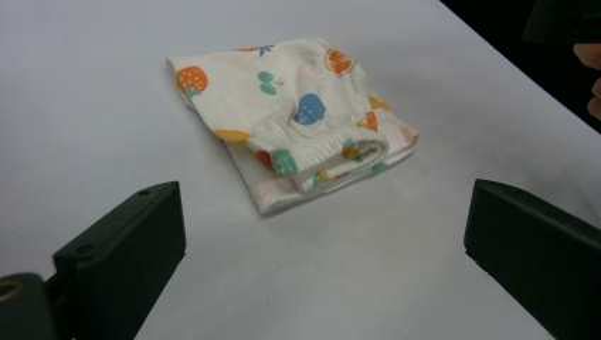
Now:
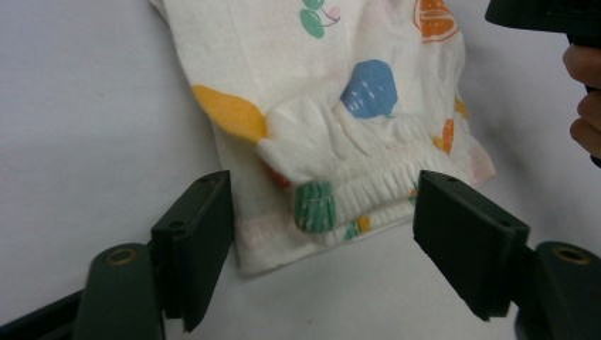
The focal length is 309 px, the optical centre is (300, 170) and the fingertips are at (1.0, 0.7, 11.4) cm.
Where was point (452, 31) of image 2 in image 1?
[352, 65]
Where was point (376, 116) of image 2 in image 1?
[316, 121]
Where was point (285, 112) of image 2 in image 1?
[259, 128]
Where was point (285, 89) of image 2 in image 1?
[259, 121]
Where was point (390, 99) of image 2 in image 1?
[321, 110]
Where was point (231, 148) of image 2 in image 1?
[239, 155]
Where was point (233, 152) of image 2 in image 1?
[240, 157]
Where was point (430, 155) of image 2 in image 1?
[350, 129]
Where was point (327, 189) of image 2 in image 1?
[287, 152]
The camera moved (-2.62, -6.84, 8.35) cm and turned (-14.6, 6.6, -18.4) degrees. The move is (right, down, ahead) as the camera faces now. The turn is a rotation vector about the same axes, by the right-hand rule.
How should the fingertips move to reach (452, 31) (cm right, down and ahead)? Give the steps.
Same point in image 1: (352, 65)
Lens distortion: small
With the camera's turn undone = (352, 65) rotated by (14.6, -6.6, 18.4) degrees = (367, -9)
Parallax in x = 367 − 452 = -85 px
Pixels from centre = 367 − 300 = 67 px
Depth = (focal length × move right − pixels from centre × move ahead) / parallax = (309 × (-2.62) − 67 × 8.35) / (-85) = (-809.58 − 559.45) / (-85) = -1369.03 / (-85) = 16.1 cm
Right of the camera = (x − centre x) × depth / focal length = (452 − 300) × 16.1 / 309 = 7.9 cm
Down from the camera = (y − centre y) × depth / focal length = (31 − 170) × 16.1 / 309 = -7.2 cm
From the fingertips = (right, down, depth) − fingertips = (7.9, -7.2, 16.1) − (1.0, 0.7, 11.4) = (6.9, -7.9, 4.7) cm
Between the fingers? no
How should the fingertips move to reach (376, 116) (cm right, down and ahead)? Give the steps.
Same point in image 1: (316, 121)
Lens distortion: small
With the camera's turn undone = (316, 121) rotated by (14.6, -6.6, 18.4) degrees = (310, 39)
Parallax in y = 39 − 116 = -77 px
Pixels from centre = 39 − 170 = -131 px
Depth = (focal length × move down − pixels from centre × move ahead) / parallax = (309 × (-6.84) − (-131) × 8.35) / (-77) = (-2113.56 − (-1093.85)) / (-77) = -1019.71 / (-77) = 13.2 cm
Right of the camera = (x − centre x) × depth / focal length = (376 − 300) × 13.2 / 309 = 3.2 cm
Down from the camera = (y − centre y) × depth / focal length = (116 − 170) × 13.2 / 309 = -2.3 cm
From the fingertips = (right, down, depth) − fingertips = (3.2, -2.3, 13.2) − (1.0, 0.7, 11.4) = (2.2, -3.0, 1.8) cm
Between the fingers? no
